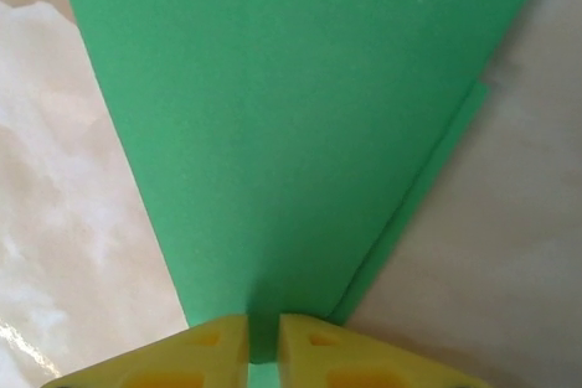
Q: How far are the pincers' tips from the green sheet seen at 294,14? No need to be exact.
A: 6cm
